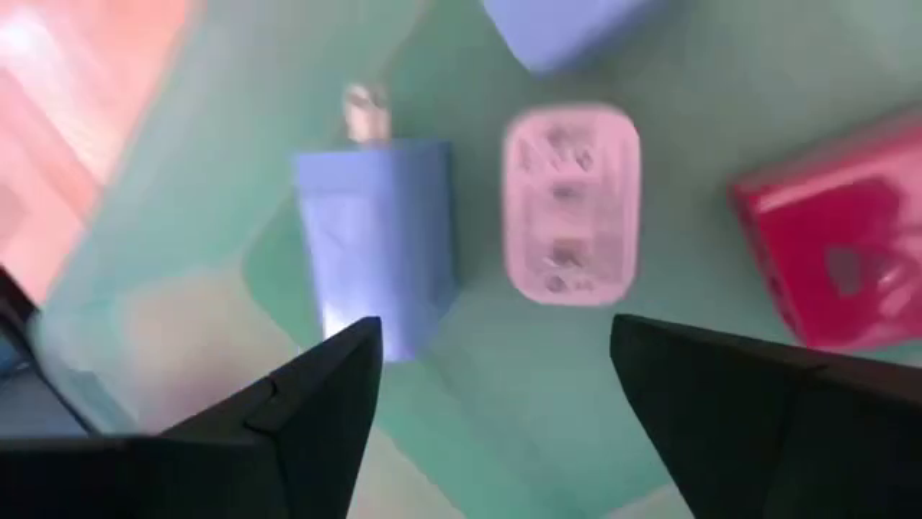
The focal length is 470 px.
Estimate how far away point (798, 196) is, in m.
0.101
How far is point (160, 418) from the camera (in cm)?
23.8
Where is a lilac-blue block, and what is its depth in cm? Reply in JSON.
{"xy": [378, 253], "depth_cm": 11.6}
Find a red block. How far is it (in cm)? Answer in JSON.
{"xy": [834, 253], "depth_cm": 10.2}
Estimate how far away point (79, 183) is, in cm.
20.4
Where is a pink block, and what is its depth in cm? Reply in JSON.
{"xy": [571, 224], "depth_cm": 9.8}
